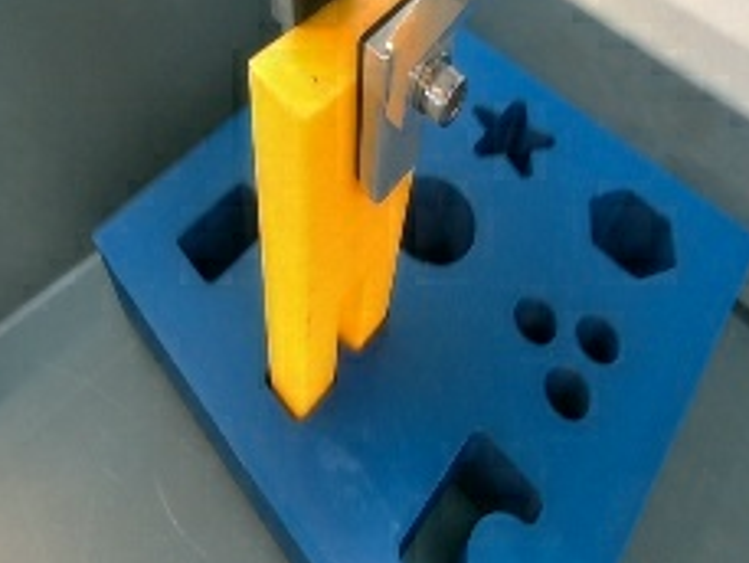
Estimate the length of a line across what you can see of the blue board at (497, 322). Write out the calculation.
Actual size ≈ 23.9 cm
Edge pixels: (247, 486), (693, 194)
Size in pixels = √((693 - 247)² + (486 - 194)²) = 533 px
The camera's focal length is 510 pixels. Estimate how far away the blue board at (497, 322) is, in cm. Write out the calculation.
Depth = focal length · actual size / size in pixels = 510 · 23.9 / 533 = 22.9 cm
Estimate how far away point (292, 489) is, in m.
0.189
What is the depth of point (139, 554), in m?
0.223
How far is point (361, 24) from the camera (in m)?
0.131
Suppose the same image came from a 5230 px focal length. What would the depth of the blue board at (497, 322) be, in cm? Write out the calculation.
Depth = focal length · actual size / size in pixels = 5230 · 23.9 / 533 = 234.5 cm
